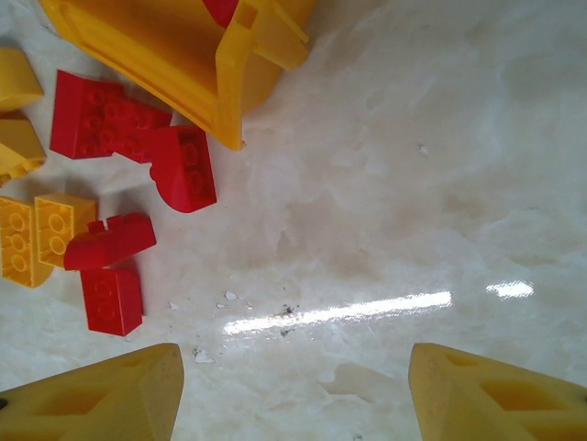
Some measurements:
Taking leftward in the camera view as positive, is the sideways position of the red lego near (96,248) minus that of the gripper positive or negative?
Positive
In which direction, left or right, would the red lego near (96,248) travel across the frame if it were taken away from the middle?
Left
